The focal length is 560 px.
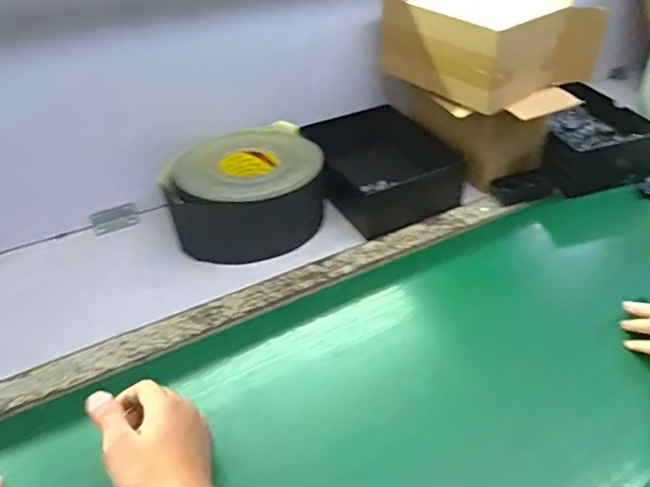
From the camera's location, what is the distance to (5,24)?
634mm

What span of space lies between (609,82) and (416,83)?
0.715 meters

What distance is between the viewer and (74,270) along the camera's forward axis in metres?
0.713

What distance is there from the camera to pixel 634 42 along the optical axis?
118.2 centimetres

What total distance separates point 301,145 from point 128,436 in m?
0.461

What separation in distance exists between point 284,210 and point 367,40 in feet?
1.050

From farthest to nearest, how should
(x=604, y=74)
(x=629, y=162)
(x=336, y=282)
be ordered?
(x=604, y=74)
(x=629, y=162)
(x=336, y=282)

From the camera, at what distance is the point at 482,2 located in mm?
758

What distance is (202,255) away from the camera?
2.534ft

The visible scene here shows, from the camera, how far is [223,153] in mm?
837

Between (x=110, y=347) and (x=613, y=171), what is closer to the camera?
(x=110, y=347)

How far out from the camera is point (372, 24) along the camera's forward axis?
0.864 m

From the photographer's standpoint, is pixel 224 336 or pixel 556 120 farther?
pixel 556 120

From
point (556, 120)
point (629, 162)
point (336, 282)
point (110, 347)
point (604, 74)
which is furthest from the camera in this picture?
point (604, 74)

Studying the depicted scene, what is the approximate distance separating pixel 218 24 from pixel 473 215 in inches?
17.96

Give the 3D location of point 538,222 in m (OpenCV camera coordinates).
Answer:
(0.332, -0.033, 0.834)

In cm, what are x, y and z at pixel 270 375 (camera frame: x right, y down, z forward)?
(-5.6, 14.4, 66.5)

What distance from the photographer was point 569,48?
789 mm

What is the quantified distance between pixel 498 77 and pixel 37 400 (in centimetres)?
64.9

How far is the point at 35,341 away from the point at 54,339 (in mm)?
18

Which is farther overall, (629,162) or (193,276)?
(629,162)

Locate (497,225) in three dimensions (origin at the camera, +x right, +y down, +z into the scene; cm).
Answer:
(26.7, -2.9, 83.4)

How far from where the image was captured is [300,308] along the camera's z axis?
734 millimetres
